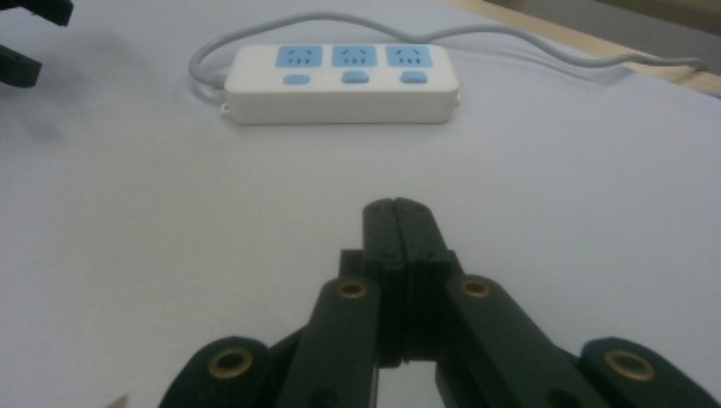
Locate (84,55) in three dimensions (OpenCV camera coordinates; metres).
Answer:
(-0.255, -0.138, 0.340)

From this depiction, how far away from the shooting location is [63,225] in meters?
0.211

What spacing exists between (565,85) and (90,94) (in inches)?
15.75

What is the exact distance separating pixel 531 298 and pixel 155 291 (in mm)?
189

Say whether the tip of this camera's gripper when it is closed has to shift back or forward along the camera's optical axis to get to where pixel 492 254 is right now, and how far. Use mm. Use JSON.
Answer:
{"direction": "forward", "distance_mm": 91}

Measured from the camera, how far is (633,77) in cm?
33.4

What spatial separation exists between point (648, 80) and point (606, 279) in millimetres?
241

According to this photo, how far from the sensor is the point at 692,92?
319 mm

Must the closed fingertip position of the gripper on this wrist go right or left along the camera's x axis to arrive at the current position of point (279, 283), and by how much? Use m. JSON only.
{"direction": "left", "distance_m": 0.050}

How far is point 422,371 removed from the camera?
0.533 feet

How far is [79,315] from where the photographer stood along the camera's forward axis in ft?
0.574

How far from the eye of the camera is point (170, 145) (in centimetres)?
25.8

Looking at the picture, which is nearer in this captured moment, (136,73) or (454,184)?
(454,184)

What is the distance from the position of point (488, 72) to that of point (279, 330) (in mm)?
287

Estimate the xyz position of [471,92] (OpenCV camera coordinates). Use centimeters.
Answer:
(9.4, -9.4, 31.1)

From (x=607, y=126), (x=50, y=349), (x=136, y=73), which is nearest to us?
(x=50, y=349)

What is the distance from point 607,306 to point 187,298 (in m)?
0.210

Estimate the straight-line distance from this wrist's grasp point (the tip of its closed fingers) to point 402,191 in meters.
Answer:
0.123

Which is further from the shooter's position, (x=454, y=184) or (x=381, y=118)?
(x=381, y=118)

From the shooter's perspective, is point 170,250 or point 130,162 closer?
point 170,250

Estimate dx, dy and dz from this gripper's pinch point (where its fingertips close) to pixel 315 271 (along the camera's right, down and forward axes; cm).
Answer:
(-3.2, 2.9, 8.2)

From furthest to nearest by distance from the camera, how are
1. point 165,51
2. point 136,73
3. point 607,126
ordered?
point 165,51, point 136,73, point 607,126

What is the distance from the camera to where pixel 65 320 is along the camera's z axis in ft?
0.568

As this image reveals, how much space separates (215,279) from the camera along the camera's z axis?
190 mm

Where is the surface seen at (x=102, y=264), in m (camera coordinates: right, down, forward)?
(-0.136, 0.032, 0.194)

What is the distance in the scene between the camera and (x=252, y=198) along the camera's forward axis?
0.227 meters

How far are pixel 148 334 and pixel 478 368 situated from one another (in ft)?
0.543
